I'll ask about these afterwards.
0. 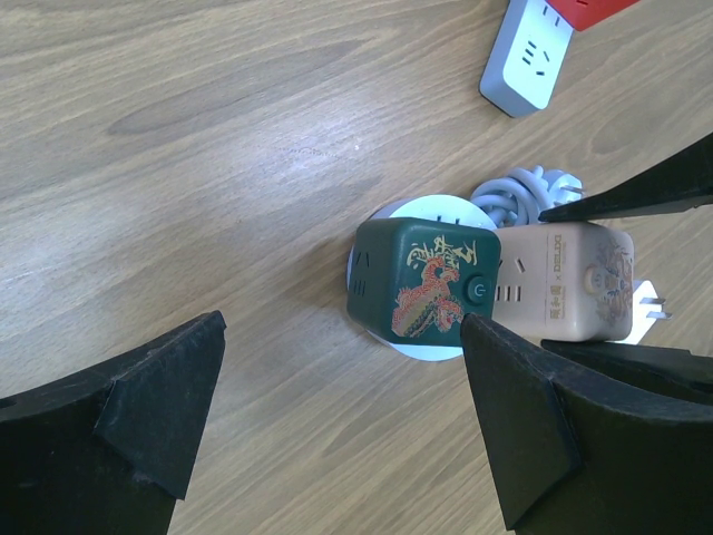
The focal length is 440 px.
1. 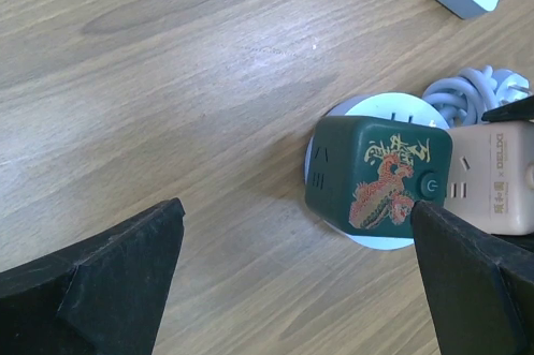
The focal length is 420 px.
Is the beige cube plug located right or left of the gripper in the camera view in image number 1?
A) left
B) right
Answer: B)
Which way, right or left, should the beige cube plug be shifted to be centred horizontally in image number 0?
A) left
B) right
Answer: A)
